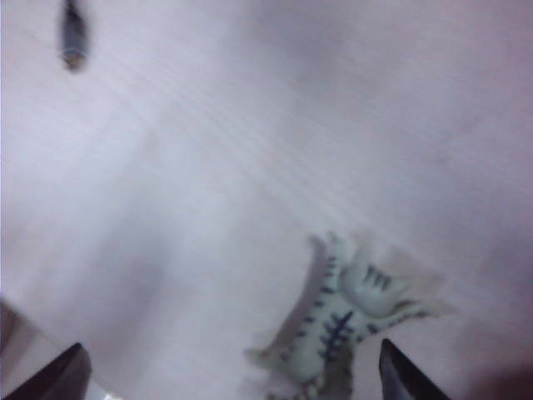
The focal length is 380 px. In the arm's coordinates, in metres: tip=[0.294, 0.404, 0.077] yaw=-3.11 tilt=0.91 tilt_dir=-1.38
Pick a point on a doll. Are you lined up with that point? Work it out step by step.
Doll: at (341, 321)
Spot straight below the gripper: (270, 343)
Gap right in the image ≈ 0.025 m
Gap up in the image ≈ 0.006 m
Image right, in the arm's axes = (cos(yaw), sin(yaw)) = (cos(-3.11), sin(-3.11)) = (-1.000, -0.032)
Image up, in the arm's axes = (-sin(yaw), cos(yaw)) = (0.032, -1.000)
Move = gap right * image right + gap up * image up = 0.025 * (-1.000, -0.032) + 0.006 * (0.032, -1.000) = (-0.025, -0.007) m
Target = tip + move = (0.294, 0.404) + (-0.025, -0.007) = (0.269, 0.397) m
Length of the move = sqrt((-0.025)^2 + (-0.007)^2) = 0.026 m
Lined up (within 0.02 m)? 0.026 >= 0.02, so no
